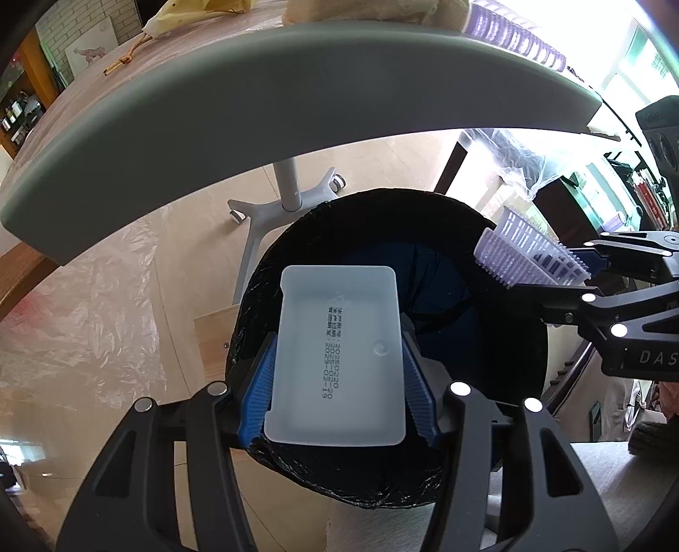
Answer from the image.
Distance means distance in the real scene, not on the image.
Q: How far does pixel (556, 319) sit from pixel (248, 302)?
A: ~0.182m
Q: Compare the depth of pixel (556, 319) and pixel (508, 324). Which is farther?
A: Pixel (508, 324)
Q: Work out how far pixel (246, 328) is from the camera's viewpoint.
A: ~0.164m
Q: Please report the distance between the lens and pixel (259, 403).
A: ~0.081m
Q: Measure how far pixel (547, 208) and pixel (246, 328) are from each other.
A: ~0.684m
